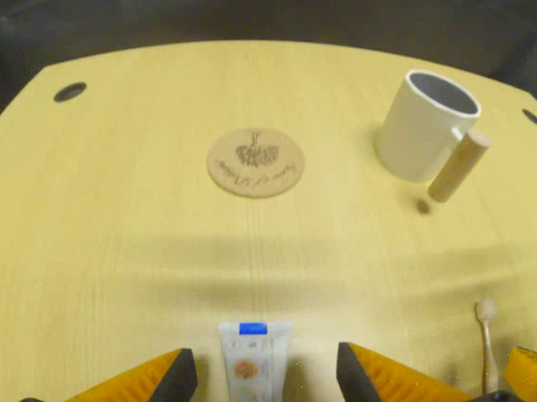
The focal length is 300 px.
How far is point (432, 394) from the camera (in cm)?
7.9
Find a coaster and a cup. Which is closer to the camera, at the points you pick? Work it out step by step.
Coaster: at (256, 156), depth ≈ 27.5 cm
Cup: at (431, 119), depth ≈ 21.4 cm
Depths: 21.4 < 27.5
Closer to the camera: cup
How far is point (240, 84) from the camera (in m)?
0.372
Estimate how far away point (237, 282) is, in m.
0.202
